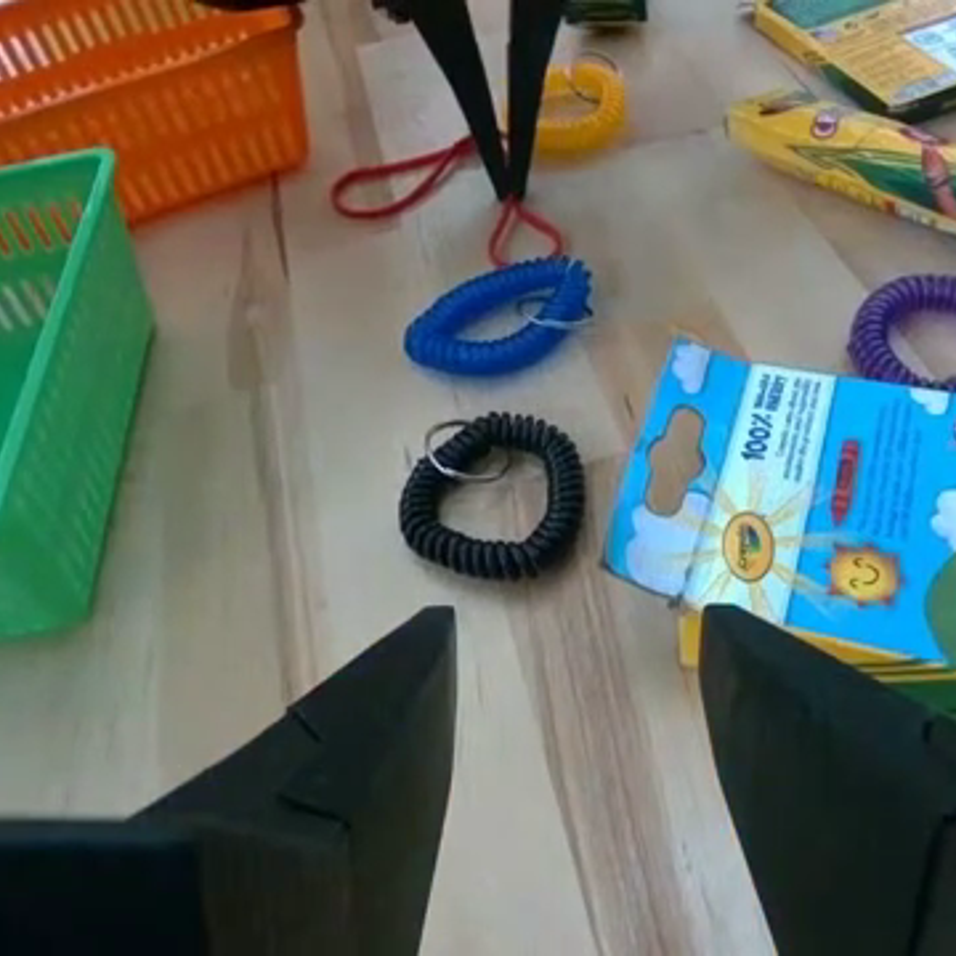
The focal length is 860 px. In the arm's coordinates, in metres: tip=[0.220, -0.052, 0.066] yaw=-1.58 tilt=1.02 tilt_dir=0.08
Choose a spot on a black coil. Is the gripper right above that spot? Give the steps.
Black coil: at (481, 558)
Going straight down, the gripper lands at: (613, 832)
Gap right in the image ≈ -0.027 m
Gap up in the image ≈ 0.063 m
Image right, in the arm's axes = (cos(yaw), sin(yaw)) = (cos(-1.58), sin(-1.58)) = (-0.009, -1.000)
Image up, in the arm's axes = (-sin(yaw), cos(yaw)) = (1.000, -0.009)
Move = gap right * image right + gap up * image up = -0.027 * (-0.009, -1.000) + 0.063 * (1.000, -0.009) = (0.063, 0.026) m
Target = tip + move = (0.220, -0.052) + (0.063, 0.026) = (0.283, -0.026) m
Length of the move = sqrt(0.063^2 + 0.026^2) = 0.068 m
Lined up (within 0.02 m)? 0.068 >= 0.02, so no
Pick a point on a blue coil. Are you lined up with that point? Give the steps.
Blue coil: at (558, 277)
Going straight down, the gripper lands at: (613, 832)
Gap right in the image ≈ -0.005 m
Gap up in the image ≈ 0.166 m
Image right, in the arm's axes = (cos(yaw), sin(yaw)) = (cos(-1.58), sin(-1.58)) = (-0.009, -1.000)
Image up, in the arm's axes = (-sin(yaw), cos(yaw)) = (1.000, -0.009)
Move = gap right * image right + gap up * image up = -0.005 * (-0.009, -1.000) + 0.166 * (1.000, -0.009) = (0.166, 0.004) m
Target = tip + move = (0.220, -0.052) + (0.166, 0.004) = (0.386, -0.048) m
Length of the move = sqrt(0.166^2 + 0.004^2) = 0.166 m
Lined up (within 0.02 m)? 0.166 >= 0.02, so no
